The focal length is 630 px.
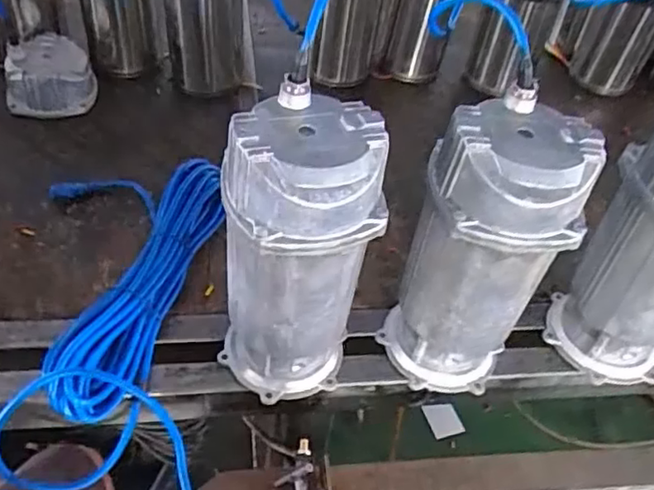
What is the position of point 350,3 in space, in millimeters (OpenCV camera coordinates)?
(36, -379, 986)

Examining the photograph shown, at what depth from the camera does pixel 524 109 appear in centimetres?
54.5

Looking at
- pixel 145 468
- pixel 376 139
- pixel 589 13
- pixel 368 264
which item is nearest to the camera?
pixel 376 139

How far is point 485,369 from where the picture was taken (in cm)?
69.7

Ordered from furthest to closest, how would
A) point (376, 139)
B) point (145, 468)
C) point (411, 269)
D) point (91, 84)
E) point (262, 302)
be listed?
1. point (145, 468)
2. point (91, 84)
3. point (411, 269)
4. point (262, 302)
5. point (376, 139)

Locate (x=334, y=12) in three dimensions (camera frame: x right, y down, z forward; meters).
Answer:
(0.012, -0.370, 0.998)

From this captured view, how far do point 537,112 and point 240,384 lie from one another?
38.9 cm

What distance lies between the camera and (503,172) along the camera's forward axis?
49.6 cm

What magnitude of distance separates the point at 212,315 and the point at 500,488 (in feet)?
1.156

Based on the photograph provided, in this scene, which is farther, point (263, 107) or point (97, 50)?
point (97, 50)

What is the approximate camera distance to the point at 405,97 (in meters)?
1.166

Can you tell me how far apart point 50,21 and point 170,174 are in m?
0.489

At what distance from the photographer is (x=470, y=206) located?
52.0 centimetres

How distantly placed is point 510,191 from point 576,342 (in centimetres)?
32.0

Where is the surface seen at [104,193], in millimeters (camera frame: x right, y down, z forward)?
(-296, -68, 825)

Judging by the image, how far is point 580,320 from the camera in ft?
2.389

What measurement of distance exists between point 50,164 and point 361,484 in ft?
2.023

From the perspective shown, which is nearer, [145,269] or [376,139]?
[376,139]

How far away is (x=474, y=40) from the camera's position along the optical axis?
1.092 metres

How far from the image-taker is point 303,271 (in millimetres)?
516

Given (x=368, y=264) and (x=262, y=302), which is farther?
(x=368, y=264)

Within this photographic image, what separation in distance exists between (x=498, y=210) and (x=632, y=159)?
193mm

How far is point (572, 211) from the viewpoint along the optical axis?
1.698 feet
